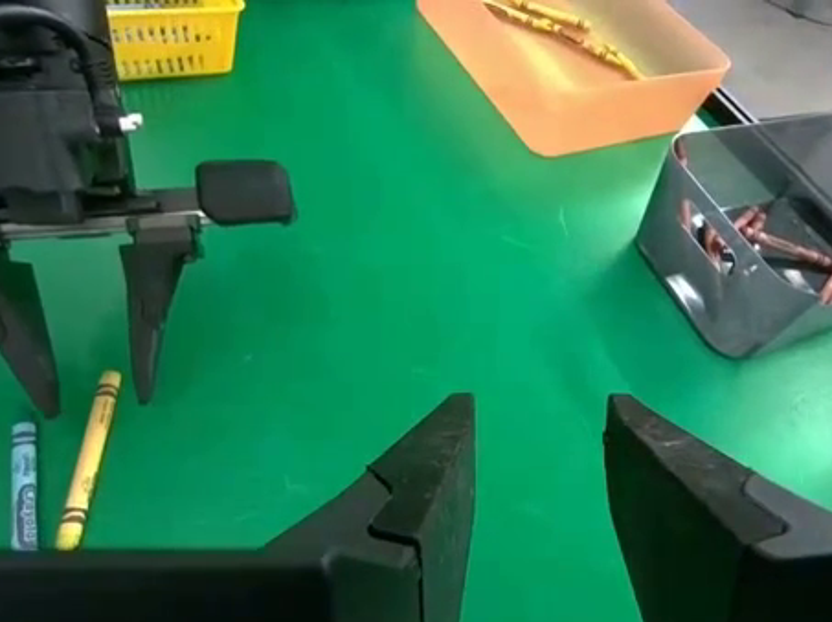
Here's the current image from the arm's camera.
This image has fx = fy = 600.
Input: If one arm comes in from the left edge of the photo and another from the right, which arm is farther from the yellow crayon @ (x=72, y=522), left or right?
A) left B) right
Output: B
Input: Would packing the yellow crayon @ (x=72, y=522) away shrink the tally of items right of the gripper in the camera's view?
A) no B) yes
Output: A
